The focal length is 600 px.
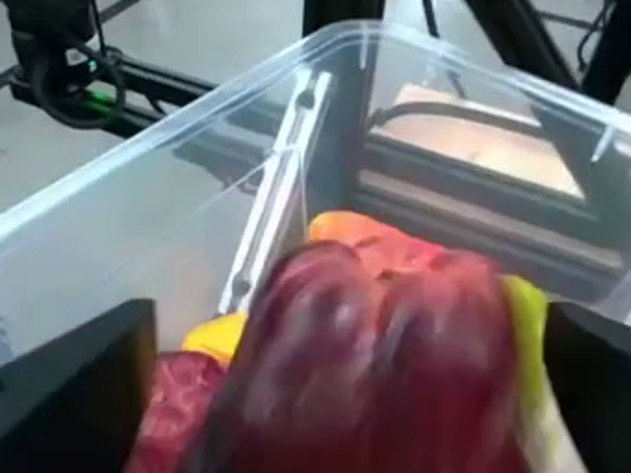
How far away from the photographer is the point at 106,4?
2.486 meters

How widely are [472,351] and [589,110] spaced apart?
0.612 feet

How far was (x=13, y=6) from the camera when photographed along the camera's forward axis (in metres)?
0.409

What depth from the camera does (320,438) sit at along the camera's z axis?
108 millimetres

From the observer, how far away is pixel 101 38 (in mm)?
473

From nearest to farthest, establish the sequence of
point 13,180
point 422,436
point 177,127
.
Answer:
point 422,436, point 177,127, point 13,180

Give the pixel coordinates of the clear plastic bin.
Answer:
(71, 240)

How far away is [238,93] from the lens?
0.257m

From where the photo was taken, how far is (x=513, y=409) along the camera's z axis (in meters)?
0.110

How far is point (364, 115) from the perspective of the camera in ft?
1.091

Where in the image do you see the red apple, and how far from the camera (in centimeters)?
(347, 388), 11.0 centimeters

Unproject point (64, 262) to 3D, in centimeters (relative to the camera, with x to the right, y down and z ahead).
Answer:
(-9.5, 1.0, 22.4)

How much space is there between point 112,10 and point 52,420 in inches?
106.38

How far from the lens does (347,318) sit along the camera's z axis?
0.116 metres

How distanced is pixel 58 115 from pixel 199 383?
0.305 meters

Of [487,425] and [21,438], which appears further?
[487,425]

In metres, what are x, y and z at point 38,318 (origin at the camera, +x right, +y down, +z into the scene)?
(-0.105, 0.031, 0.225)

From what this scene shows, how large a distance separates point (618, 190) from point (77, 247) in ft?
0.755

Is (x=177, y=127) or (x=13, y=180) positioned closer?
(x=177, y=127)
